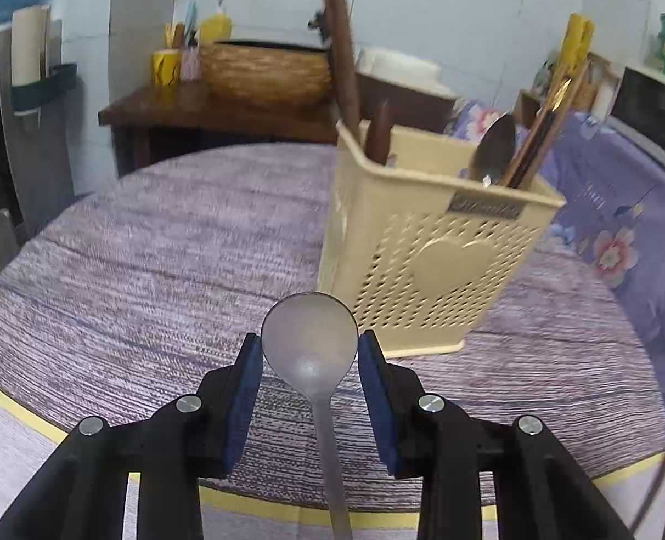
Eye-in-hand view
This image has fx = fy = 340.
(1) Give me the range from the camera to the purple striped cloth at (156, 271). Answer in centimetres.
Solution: Approx. 27 cm
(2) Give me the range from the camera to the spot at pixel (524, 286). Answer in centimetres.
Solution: Approx. 37 cm
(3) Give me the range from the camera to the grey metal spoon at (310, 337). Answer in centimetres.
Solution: Approx. 12 cm
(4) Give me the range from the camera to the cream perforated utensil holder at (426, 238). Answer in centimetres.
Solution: Approx. 18 cm
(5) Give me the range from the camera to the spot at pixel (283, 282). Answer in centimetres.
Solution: Approx. 30 cm
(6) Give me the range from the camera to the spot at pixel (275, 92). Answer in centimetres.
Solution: Approx. 66 cm
